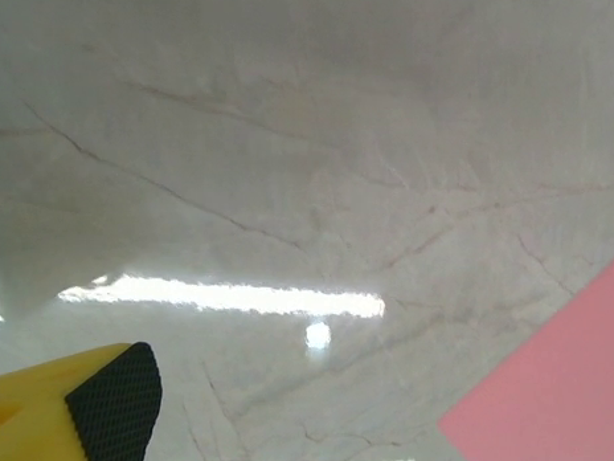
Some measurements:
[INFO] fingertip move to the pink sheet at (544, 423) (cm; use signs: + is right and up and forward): [6, -10, 7]
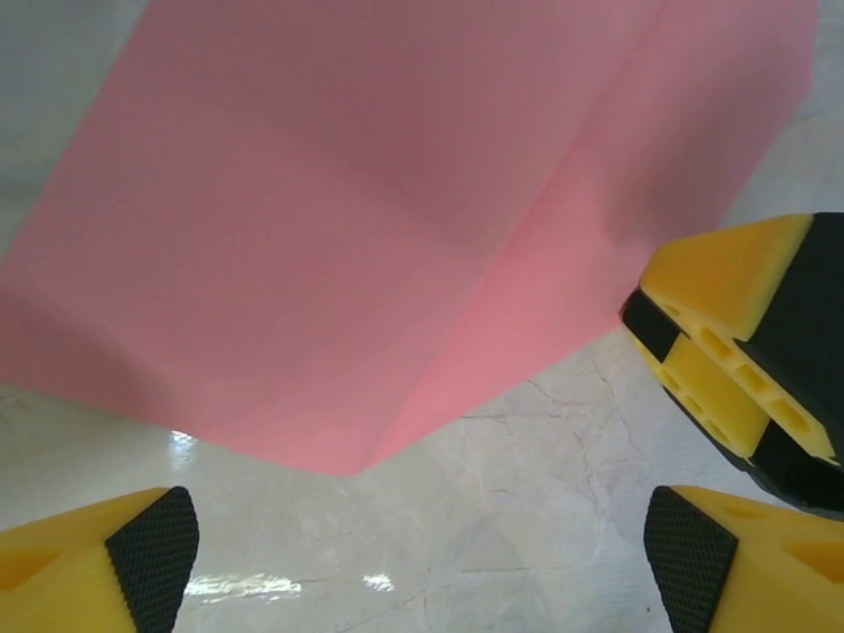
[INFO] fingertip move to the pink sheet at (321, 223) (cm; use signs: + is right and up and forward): [-2, 4, 4]
